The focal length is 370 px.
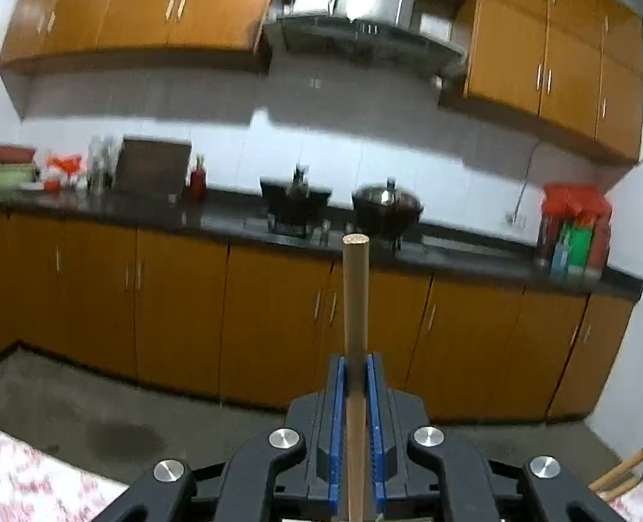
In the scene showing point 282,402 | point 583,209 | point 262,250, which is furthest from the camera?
point 583,209

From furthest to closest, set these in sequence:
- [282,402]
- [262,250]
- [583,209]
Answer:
[583,209] → [282,402] → [262,250]

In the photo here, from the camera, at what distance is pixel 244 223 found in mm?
1475

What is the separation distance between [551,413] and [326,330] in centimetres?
125.3

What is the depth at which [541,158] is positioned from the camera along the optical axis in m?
1.820

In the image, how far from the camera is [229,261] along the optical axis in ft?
4.393

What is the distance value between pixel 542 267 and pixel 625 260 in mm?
540

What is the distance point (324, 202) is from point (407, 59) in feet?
2.525

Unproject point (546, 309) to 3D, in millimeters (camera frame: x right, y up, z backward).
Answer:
(963, -206, -1399)

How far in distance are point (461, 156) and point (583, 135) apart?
671 millimetres

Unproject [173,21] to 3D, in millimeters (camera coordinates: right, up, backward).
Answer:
(-678, 1051, -1316)

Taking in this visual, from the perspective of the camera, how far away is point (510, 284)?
1373 mm

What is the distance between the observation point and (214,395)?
4.852 feet

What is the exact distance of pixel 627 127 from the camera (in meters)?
1.411

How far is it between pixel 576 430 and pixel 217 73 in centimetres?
269.6

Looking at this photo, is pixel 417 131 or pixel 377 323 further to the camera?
pixel 417 131

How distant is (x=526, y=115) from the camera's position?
1466 mm

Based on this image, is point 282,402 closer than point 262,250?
No

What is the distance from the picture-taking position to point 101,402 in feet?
4.340

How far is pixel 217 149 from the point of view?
5.905 feet

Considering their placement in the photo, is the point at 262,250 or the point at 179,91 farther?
the point at 179,91

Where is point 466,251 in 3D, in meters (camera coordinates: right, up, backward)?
(0.750, 0.052, -1.846)

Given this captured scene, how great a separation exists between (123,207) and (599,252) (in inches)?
94.17
